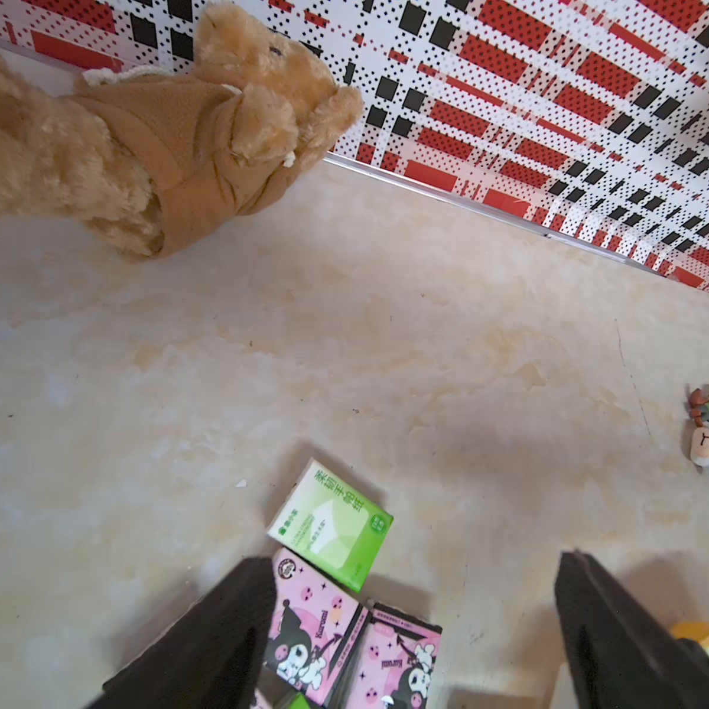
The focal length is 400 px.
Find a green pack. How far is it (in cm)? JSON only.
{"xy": [328, 523], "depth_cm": 27.3}
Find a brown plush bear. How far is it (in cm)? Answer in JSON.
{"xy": [158, 153], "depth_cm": 24.3}
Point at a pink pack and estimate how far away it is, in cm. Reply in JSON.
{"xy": [320, 618], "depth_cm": 25.2}
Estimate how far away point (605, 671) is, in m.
0.076
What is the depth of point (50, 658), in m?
0.217
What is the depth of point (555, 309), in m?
0.498
